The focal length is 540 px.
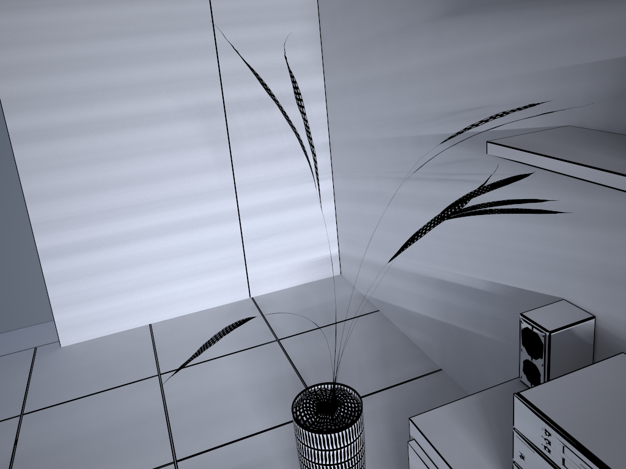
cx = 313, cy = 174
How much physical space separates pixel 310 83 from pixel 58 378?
202cm

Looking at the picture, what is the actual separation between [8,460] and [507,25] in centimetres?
247

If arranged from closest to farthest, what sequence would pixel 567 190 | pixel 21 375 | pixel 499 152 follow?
pixel 499 152, pixel 567 190, pixel 21 375

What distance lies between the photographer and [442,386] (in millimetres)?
2335

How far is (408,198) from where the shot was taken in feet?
8.07

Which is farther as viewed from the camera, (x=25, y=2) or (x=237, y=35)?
(x=237, y=35)

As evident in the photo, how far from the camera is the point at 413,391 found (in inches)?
91.3

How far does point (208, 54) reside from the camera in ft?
9.44

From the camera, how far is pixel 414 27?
7.07ft

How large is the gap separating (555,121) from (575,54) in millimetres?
202

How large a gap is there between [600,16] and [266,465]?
1.85 meters

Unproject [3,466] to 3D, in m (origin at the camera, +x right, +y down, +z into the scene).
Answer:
(-1.22, 1.15, 2.12)

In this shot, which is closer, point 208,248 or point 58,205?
point 58,205

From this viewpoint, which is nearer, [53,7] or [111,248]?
[53,7]

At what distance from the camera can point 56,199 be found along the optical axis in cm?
276

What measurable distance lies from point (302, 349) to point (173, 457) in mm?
815

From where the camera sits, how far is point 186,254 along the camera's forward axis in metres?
3.07

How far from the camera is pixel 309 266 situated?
11.1 ft

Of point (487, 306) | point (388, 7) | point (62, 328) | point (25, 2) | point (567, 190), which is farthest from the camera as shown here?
point (62, 328)

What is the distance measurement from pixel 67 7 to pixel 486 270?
2242 mm

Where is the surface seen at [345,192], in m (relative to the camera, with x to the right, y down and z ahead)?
(0.19, 0.11, 3.16)

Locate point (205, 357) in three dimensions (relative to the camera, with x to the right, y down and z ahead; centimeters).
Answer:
(-54, 92, 271)

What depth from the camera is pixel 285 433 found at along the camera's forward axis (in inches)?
84.8
